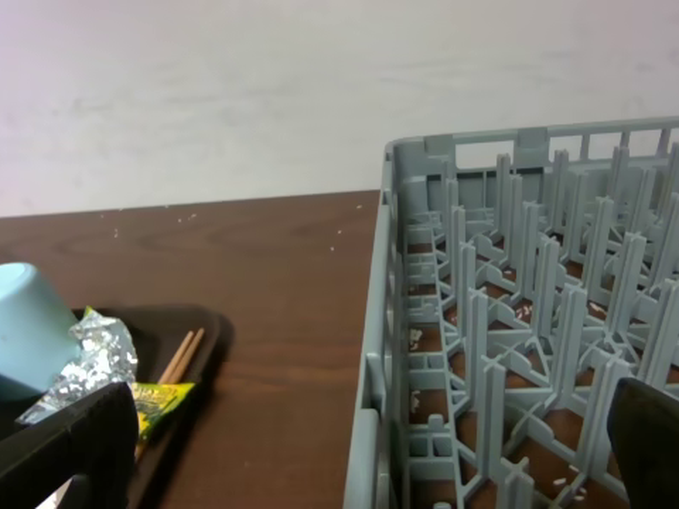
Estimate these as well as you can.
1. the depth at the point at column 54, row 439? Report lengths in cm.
6.9 cm
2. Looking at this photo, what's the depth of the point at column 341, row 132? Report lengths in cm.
58.1 cm
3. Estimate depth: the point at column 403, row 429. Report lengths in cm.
24.1 cm
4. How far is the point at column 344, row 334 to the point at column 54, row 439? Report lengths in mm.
306 mm
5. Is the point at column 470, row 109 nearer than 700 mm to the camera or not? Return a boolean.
True
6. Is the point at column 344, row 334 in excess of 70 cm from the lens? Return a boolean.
False
